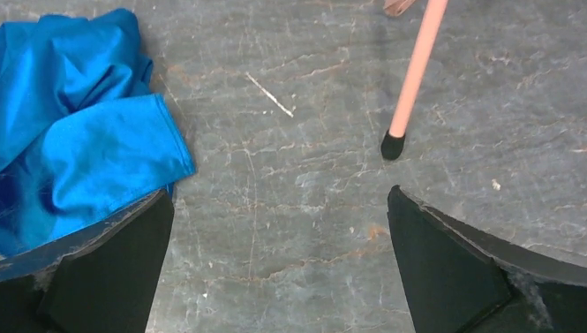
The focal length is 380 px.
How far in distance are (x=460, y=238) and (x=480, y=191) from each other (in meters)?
0.29

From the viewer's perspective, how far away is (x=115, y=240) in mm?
98

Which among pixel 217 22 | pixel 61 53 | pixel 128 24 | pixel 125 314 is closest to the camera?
pixel 125 314

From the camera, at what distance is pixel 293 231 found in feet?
1.09

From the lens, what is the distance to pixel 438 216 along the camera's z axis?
0.369 feet

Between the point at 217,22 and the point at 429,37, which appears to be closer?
the point at 429,37

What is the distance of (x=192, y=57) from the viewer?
0.40 metres

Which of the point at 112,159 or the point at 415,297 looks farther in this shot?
the point at 112,159

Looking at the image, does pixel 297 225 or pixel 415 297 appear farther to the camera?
pixel 297 225

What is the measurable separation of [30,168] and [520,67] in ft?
1.59

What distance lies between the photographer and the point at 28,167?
305 millimetres

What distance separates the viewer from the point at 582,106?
39.8 cm

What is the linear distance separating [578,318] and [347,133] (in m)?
0.32

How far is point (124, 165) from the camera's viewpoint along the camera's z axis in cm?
32.6

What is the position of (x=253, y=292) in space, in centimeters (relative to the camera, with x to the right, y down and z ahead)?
(-3.2, 10.2, 31.0)

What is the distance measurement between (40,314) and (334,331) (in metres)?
0.27

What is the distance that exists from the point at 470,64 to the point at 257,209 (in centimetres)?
27.6

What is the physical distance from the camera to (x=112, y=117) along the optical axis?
1.041 feet

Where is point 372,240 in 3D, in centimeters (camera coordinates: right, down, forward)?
(6.7, 6.4, 33.2)

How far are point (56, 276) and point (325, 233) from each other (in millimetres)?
271

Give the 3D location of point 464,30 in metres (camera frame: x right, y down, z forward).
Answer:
(0.193, -0.153, 0.428)

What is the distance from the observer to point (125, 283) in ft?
0.34

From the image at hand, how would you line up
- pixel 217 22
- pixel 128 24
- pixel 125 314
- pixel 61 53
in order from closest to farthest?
pixel 125 314 → pixel 61 53 → pixel 128 24 → pixel 217 22
